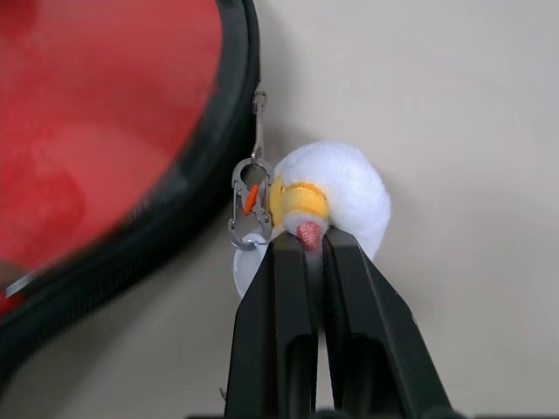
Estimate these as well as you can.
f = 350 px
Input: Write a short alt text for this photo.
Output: A dark gripper reaches a fluffy white and yellow item with a metal clip, next to a red object with a black rim.
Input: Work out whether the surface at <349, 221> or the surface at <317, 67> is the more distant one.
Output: The surface at <317, 67>.
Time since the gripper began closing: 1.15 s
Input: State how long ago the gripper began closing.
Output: 1.15 s
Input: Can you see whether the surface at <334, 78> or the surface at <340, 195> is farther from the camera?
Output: The surface at <334, 78>.
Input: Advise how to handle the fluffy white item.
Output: Grip it gently so the soft material isn't crushed, and watch that the attached metal clip doesn't snag.
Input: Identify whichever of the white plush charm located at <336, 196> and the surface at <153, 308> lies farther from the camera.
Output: The surface at <153, 308>.
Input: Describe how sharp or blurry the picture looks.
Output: The picture is somewhat soft, with the red surface at the upper left looking blurry.
